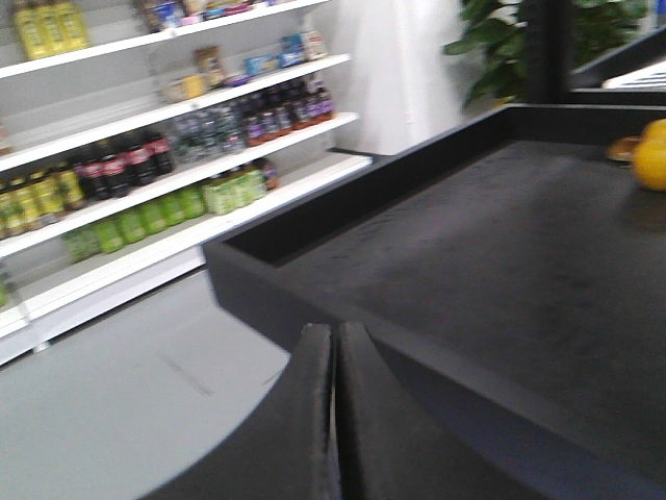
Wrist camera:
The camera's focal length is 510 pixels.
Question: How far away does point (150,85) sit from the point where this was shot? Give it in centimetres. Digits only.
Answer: 251.6

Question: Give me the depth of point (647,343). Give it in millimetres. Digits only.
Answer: 470

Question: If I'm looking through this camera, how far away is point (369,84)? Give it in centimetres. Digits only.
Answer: 286.6

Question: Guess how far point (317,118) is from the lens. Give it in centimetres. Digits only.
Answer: 276.2

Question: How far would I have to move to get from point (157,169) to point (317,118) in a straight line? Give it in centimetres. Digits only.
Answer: 87.6

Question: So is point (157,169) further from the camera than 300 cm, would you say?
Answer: No.

